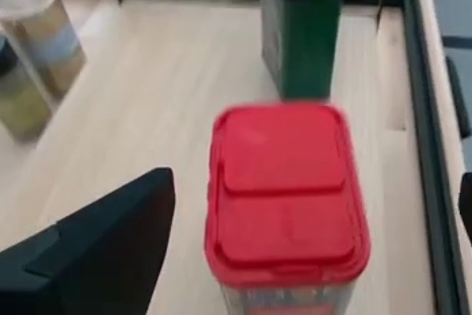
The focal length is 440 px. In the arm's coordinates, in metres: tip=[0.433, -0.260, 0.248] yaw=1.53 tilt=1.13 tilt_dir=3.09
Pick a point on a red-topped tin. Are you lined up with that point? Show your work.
Red-topped tin: pixel (285, 220)
Going straight down, the gripper lands at: (312, 235)
Error right in the picture: about -0.008 m
Error up in the picture: about 0.005 m
Picture right, in the arm's axes = (cos(yaw), sin(yaw)) = (cos(1.53), sin(1.53)) = (0.041, 0.999)
Picture up, in the arm's axes = (-sin(yaw), cos(yaw)) = (-0.999, 0.041)
Move = error right * picture right + error up * picture up = -0.008 * (0.041, 0.999) + 0.005 * (-0.999, 0.041) = (-0.005, -0.008) m
New position = tip + move = (0.433, -0.260) + (-0.005, -0.008) = (0.428, -0.268) m
Distance to move = sqrt((-0.005)^2 + (-0.008)^2) = 0.009 m
Lined up (within 0.02 m)? 0.009 < 0.02, so yes
